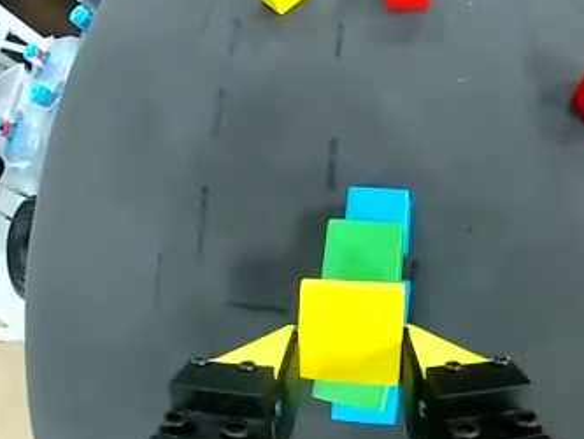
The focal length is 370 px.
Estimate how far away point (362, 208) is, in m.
0.176
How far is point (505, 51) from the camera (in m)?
0.215
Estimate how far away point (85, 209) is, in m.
0.248
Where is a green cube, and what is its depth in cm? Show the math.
Pixel: (360, 248)
Edges: (324, 249), (401, 253)
Span in pixels = √((401 - 324)² + (253 - 249)²) = 77 px
Real span ≈ 3.0 cm
Depth = focal length · real span / span in pixels = 370 · 3.0 / 77 = 14.4 cm
